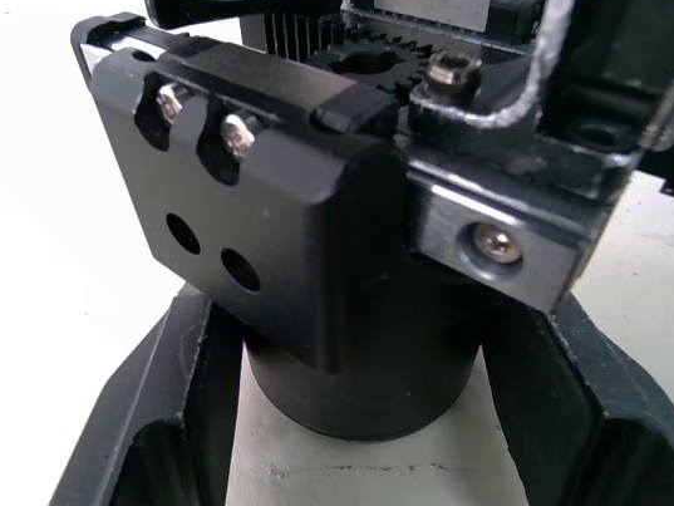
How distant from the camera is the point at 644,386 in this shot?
2.44 inches

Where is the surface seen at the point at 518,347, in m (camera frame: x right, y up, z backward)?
(0.027, -0.014, -0.075)

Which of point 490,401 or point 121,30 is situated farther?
point 490,401

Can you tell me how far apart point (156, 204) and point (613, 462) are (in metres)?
0.07

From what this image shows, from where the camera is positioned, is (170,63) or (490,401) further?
(490,401)

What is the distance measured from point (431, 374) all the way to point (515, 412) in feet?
0.04

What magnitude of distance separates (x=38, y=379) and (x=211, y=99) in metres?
0.08

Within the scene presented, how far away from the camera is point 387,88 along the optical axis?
0.06 metres

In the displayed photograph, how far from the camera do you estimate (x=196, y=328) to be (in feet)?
0.22

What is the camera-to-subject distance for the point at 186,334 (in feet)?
0.21

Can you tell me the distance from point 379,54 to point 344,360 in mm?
40

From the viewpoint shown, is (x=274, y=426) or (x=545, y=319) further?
(x=274, y=426)

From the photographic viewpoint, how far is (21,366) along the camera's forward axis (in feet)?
0.34

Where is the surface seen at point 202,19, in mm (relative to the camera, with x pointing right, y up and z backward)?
(-20, 35, -72)

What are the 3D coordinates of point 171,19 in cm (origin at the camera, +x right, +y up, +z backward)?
(-2.4, 3.4, -7.1)

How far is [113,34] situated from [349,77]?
36mm

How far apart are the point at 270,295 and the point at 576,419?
41 millimetres

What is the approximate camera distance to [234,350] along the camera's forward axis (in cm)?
7.7

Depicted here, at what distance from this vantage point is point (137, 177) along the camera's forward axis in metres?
0.06

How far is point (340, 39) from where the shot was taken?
0.07 metres

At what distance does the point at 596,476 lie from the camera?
0.209ft
